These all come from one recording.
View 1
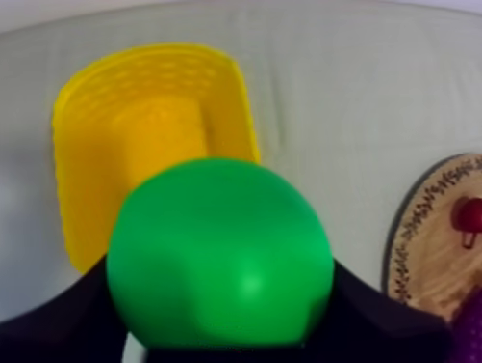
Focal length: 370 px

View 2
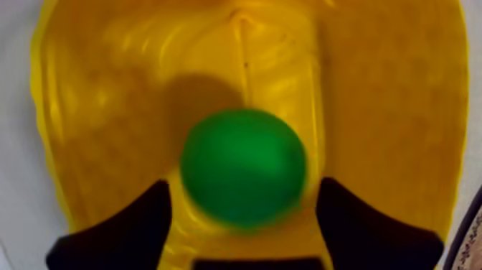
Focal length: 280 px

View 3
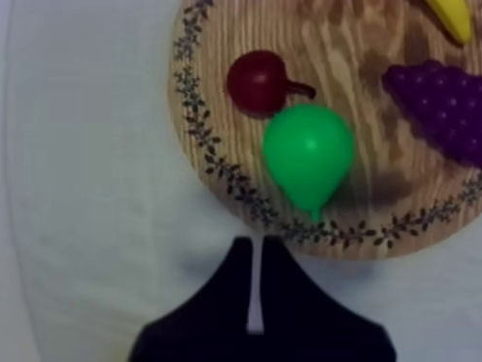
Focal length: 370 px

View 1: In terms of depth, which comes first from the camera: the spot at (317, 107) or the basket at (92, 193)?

The basket at (92, 193)

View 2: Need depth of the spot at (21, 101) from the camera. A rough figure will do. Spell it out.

One hundred ninety-four millimetres

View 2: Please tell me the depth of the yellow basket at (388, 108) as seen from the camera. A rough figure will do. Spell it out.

One hundred fifty-six millimetres

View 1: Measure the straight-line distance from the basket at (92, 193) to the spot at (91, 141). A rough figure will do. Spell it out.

Sixty-three millimetres

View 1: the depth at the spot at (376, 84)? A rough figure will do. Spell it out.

Four hundred eighty-one millimetres

